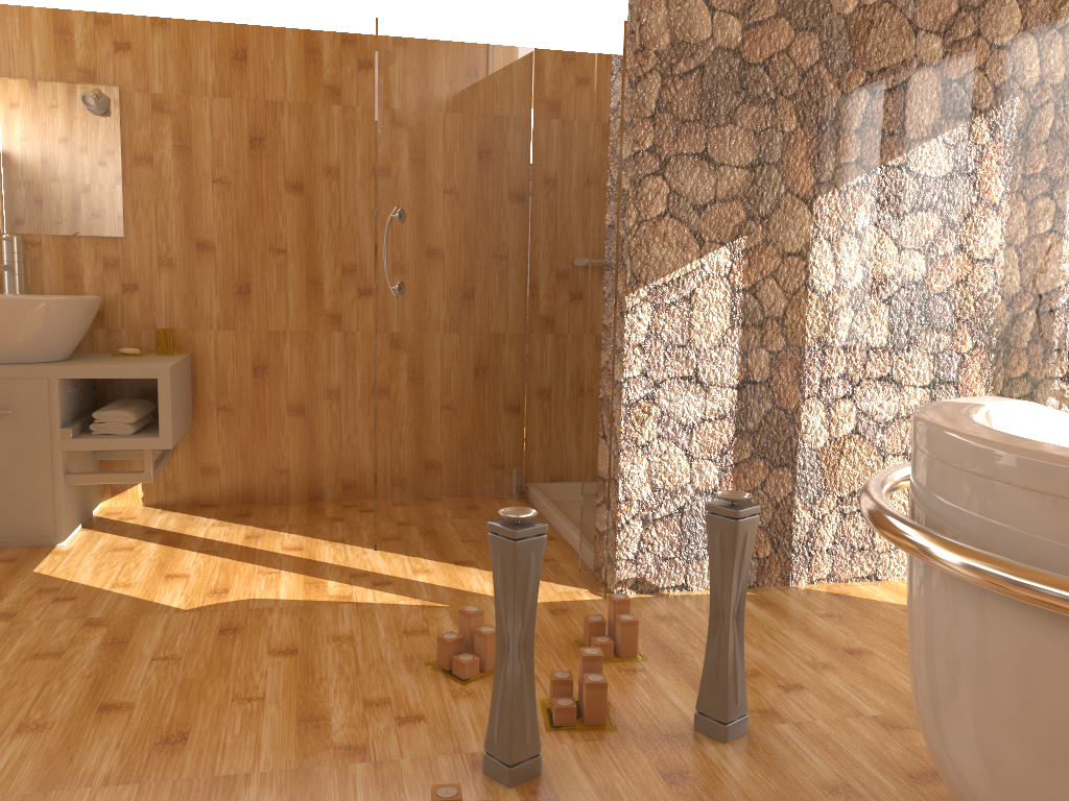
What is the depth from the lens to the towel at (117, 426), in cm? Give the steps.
Edge pixels: (89, 429), (151, 421)
Real size parallel to the image plane ≈ 20.6 cm
Apparent size = √((151 − 89)² + (429 − 421)²) = 63 px
Focal length ≈ 930 px
Depth = focal length × real size ÷ apparent size = 930 × 20.6 ÷ 63 = 304.1 cm
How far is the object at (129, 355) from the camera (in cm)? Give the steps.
Edge pixels: (111, 353), (147, 354)
Real size parallel to the image plane ≈ 12.9 cm
Apparent size = √((147 − 111)² + (354 − 353)²) = 36 px
Depth = focal length × real size ÷ apparent size = 930 × 12.9 ÷ 36 = 333.2 cm
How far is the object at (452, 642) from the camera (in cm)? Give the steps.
Edge pixels: (465, 606), (464, 684)
Real size parallel to the image plane ≈ 17.4 cm
Apparent size = √((465 − 464)² + (684 − 606)²) = 78 px
Depth = focal length × real size ÷ apparent size = 930 × 17.4 ÷ 78 = 207.5 cm
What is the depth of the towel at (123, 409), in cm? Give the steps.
Edge pixels: (94, 411), (153, 411)
Real size parallel to the image plane ≈ 19.6 cm
Apparent size = 153 − 94 = 59 px
Depth = focal length × real size ÷ apparent size = 930 × 19.6 ÷ 59 = 308.9 cm
